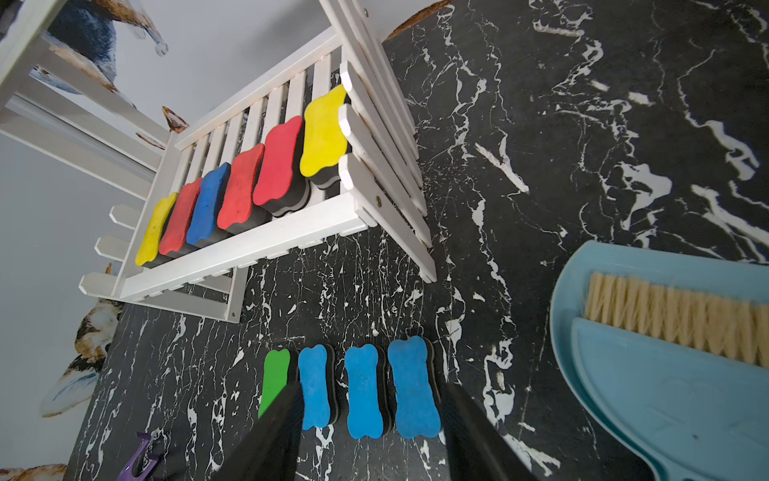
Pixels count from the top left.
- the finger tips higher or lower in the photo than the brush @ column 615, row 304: lower
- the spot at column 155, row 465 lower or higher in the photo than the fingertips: lower
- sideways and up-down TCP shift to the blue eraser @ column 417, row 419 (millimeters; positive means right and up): 35, -127
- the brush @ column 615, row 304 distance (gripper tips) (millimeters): 197
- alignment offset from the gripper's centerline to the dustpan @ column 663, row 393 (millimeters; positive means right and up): 174, -59
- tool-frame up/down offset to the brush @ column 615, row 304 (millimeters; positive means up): -33
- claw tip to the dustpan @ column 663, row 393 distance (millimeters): 190
